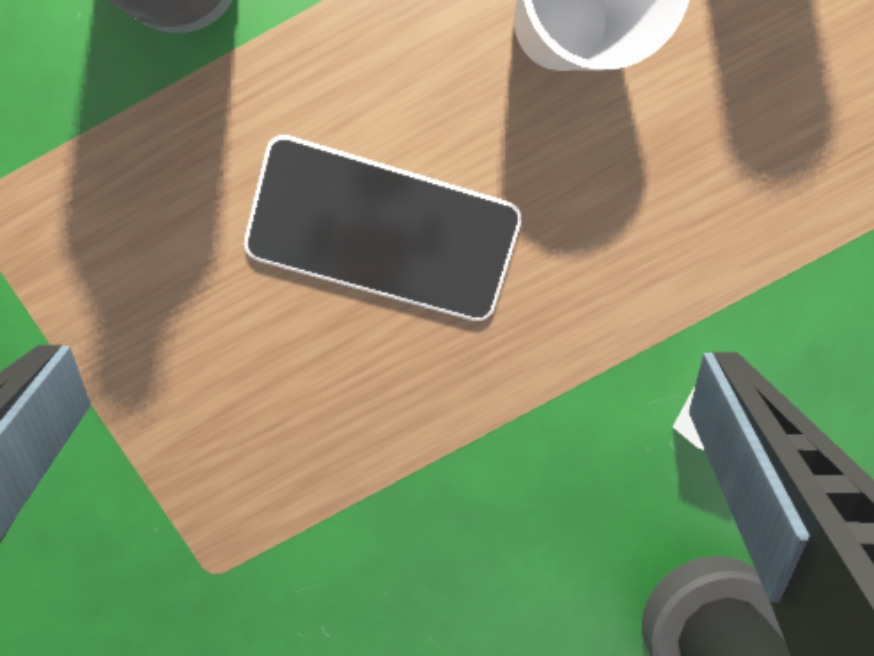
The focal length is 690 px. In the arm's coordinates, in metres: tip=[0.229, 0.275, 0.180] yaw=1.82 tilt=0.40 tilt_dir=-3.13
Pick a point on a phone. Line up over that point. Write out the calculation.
Phone: at (380, 229)
Going straight down, the gripper lands at: (383, 239)
Gap right in the image ~ -0.002 m
Gap up in the image ~ 0.006 m
Image right, in the arm's axes = (cos(yaw), sin(yaw)) = (cos(1.82), sin(1.82)) = (-0.247, 0.969)
Image up, in the arm's axes = (-sin(yaw), cos(yaw)) = (-0.969, -0.247)
Move = gap right * image right + gap up * image up = -0.002 * (-0.247, 0.969) + 0.006 * (-0.969, -0.247) = (-0.005, -0.003) m
Goal = tip + move = (0.229, 0.275) + (-0.005, -0.003) = (0.224, 0.272) m
Length of the move = sqrt((-0.005)**2 + (-0.003)**2) = 0.006 m
Lined up before moving (within 0.02 m)? 0.006 < 0.02, so yes
